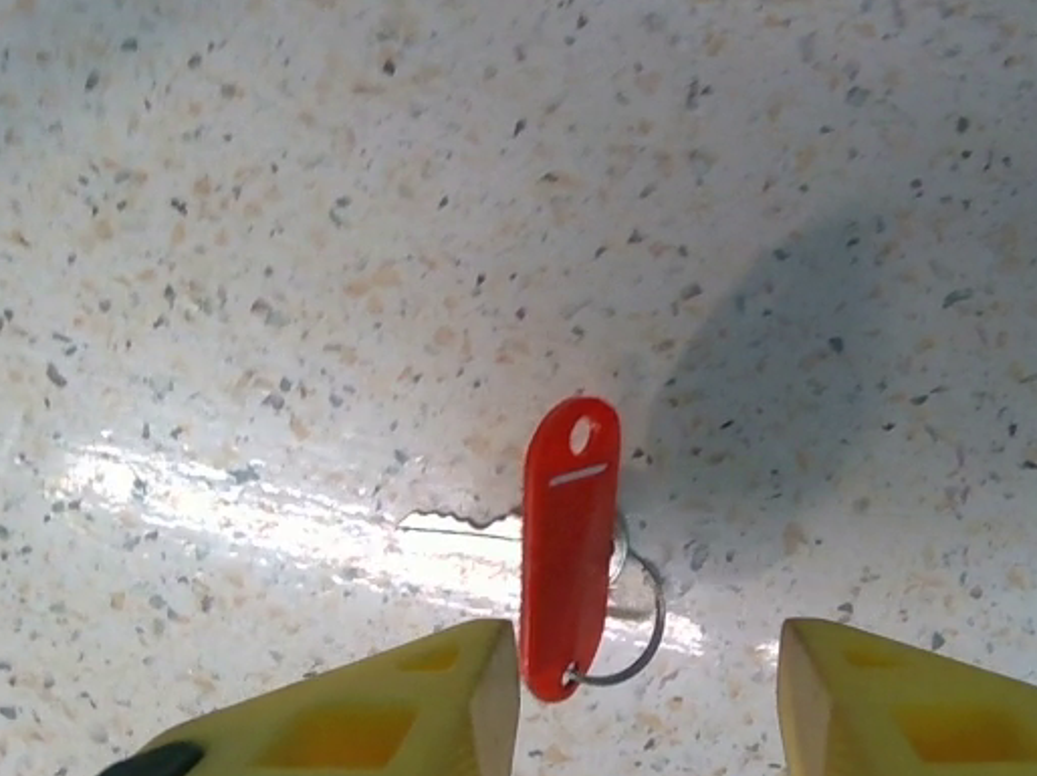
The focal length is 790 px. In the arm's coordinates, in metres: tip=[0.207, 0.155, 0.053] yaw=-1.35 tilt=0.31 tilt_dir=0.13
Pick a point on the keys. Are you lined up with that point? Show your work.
Keys: at (569, 551)
Going straight down, the gripper lands at: (639, 530)
Error right in the image ≈ -0.012 m
Error up in the image ≈ 0.003 m
Image right, in the arm's axes = (cos(yaw), sin(yaw)) = (cos(-1.35), sin(-1.35)) = (0.219, -0.976)
Image up, in the arm's axes = (-sin(yaw), cos(yaw)) = (0.976, 0.219)
Move = error right × image right + error up × image up = -0.012 × (0.219, -0.976) + 0.003 × (0.976, 0.219) = (0.000, 0.012) m
Target = tip + move = (0.207, 0.155) + (0.000, 0.012) = (0.207, 0.167) m
Distance to move = √(0.000² + 0.012²) = 0.012 m
Lined up (within 0.02 m)? 0.012 < 0.02, so yes
